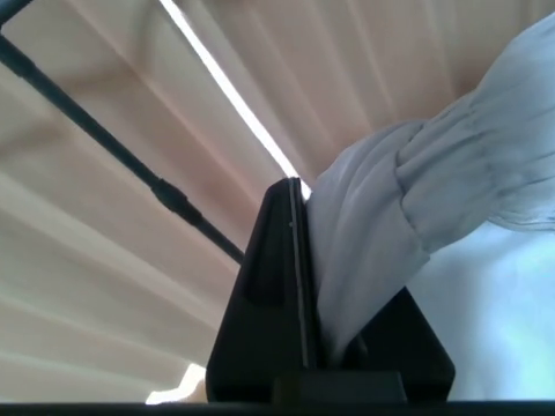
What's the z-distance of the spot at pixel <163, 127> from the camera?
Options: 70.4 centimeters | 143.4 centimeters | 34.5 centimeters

70.4 centimeters

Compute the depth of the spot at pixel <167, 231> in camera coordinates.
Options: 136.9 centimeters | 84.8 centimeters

84.8 centimeters

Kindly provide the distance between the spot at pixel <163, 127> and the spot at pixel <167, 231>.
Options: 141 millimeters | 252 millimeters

252 millimeters

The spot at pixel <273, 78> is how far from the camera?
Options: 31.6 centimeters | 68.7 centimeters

68.7 centimeters

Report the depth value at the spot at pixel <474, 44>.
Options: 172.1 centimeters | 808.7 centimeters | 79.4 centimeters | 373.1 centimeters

79.4 centimeters

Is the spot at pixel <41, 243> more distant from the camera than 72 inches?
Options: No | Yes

No

